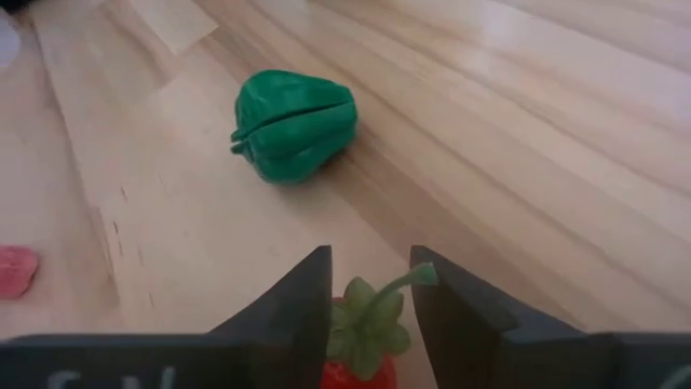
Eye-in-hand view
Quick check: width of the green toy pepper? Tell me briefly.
Looks like 5.3 cm.

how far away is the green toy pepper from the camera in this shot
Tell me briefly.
Its depth is about 14.4 cm.

